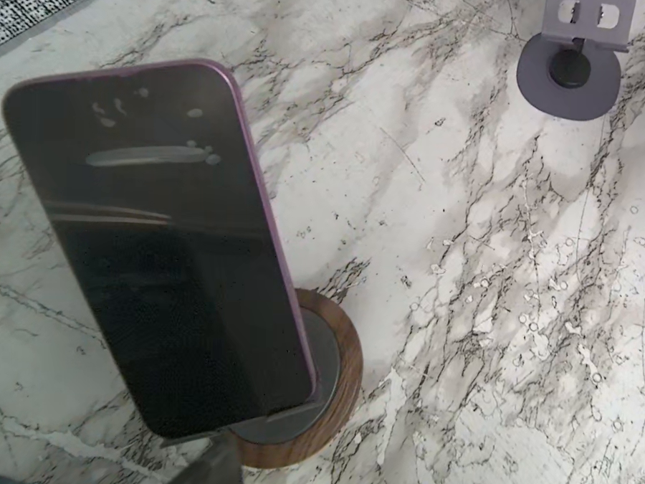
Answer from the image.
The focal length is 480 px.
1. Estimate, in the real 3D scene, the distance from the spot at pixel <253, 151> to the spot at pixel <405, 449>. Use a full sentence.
Measured point to point, the spot at pixel <253, 151> and the spot at pixel <405, 449> are 182 mm apart.
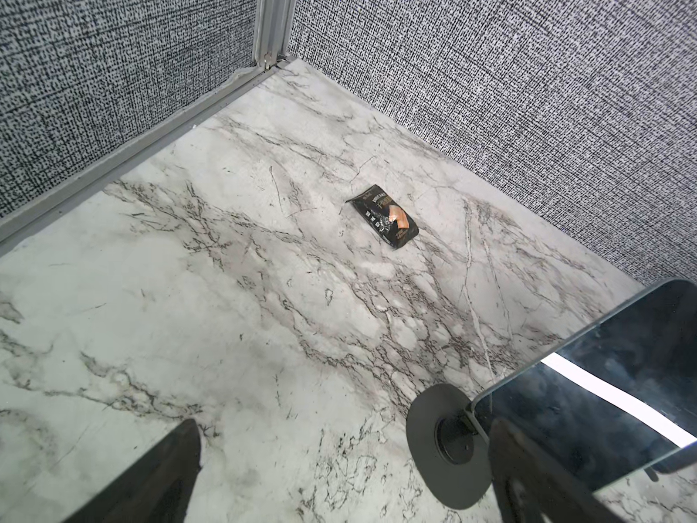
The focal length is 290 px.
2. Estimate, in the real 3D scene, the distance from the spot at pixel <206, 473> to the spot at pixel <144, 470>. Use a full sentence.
Measured point to point, the spot at pixel <206, 473> and the spot at pixel <144, 470> are 132 mm apart.
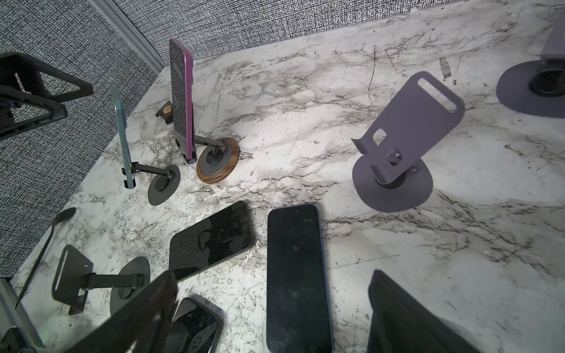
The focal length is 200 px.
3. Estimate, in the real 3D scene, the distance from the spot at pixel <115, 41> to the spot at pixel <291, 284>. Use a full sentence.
Measured point to point, the spot at pixel <115, 41> and the spot at pixel <291, 284> are 833 mm apart.
